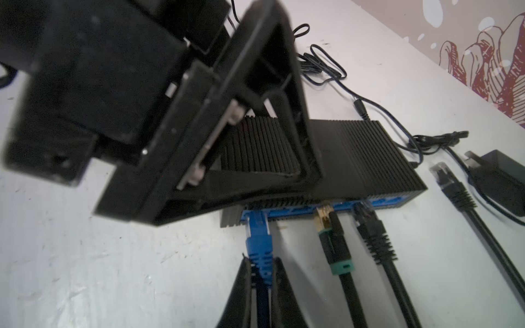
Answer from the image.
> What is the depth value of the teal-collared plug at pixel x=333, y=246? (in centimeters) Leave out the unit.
10.3
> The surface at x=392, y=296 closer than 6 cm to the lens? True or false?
False
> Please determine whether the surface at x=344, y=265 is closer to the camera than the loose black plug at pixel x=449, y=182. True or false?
True
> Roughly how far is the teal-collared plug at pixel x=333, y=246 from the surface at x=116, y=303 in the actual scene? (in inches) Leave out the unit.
4.5
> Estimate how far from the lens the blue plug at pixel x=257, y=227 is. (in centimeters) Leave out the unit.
9.8
